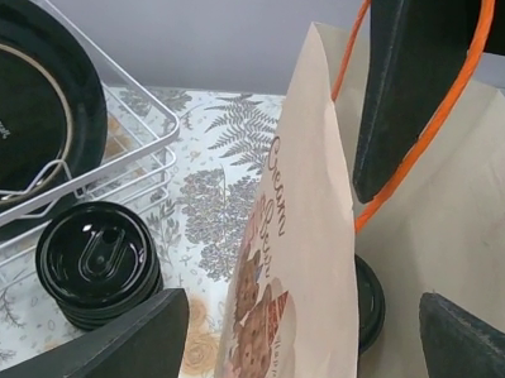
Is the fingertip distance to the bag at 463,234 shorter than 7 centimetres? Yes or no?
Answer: No.
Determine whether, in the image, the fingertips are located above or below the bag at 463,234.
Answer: Below.
